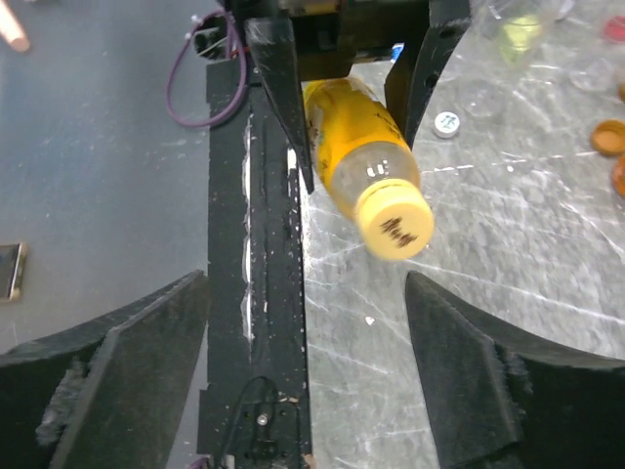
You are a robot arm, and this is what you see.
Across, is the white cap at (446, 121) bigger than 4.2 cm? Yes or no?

no

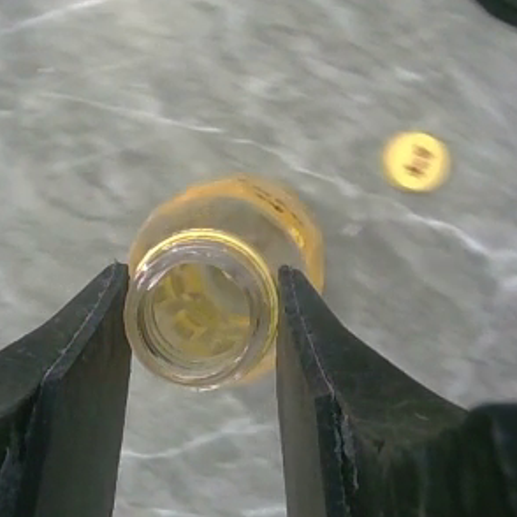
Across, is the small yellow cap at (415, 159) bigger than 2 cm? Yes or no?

yes

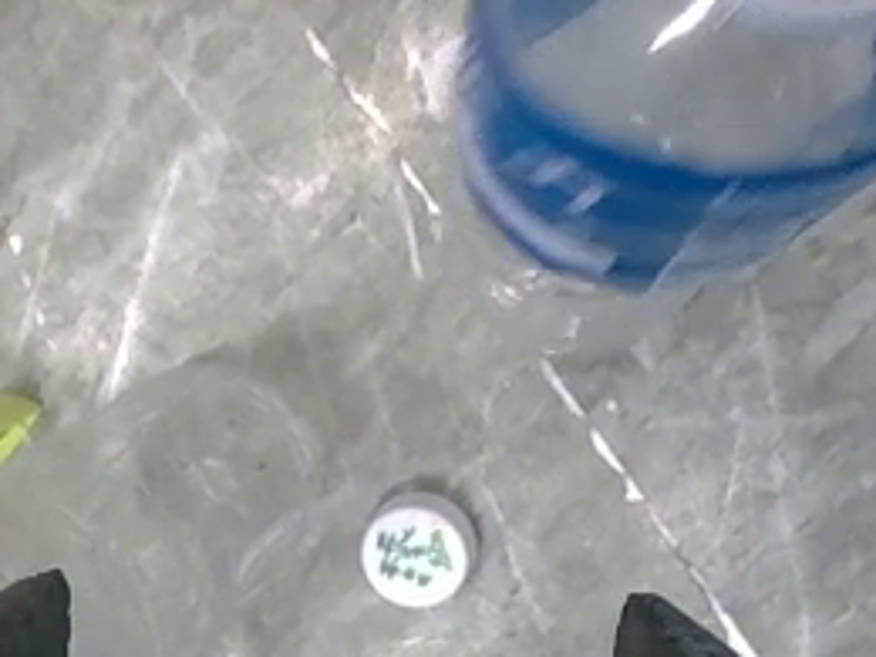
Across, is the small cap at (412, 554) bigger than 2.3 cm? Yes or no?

yes

